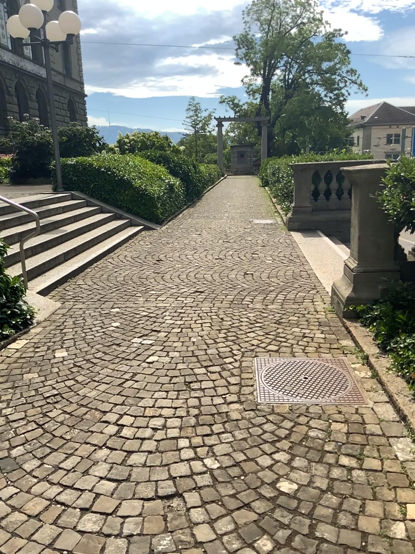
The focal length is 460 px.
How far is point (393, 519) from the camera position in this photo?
6.36ft

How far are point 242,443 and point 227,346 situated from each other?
1.28 m

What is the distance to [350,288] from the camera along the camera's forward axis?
14.5 feet

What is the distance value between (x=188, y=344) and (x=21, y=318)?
5.53 ft

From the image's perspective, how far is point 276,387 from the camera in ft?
10.1

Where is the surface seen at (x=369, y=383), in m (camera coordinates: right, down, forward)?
(1.10, 0.76, 3.11)

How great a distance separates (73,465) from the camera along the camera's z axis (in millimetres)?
2312

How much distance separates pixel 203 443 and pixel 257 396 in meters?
0.59

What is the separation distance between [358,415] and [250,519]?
3.46 ft

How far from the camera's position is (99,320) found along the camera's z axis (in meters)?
4.55

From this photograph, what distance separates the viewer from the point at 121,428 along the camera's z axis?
263cm

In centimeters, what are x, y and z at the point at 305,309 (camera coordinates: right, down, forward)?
(97, 38, 453)

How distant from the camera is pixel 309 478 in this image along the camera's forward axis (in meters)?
2.21

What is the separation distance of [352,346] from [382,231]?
1.21m

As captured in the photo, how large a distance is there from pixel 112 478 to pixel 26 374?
1.47 meters

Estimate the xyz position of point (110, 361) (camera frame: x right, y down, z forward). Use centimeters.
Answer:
(-74, 69, 353)

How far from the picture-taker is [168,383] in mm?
3162

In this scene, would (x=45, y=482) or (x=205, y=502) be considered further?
(x=45, y=482)

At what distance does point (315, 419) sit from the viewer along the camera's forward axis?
268 cm
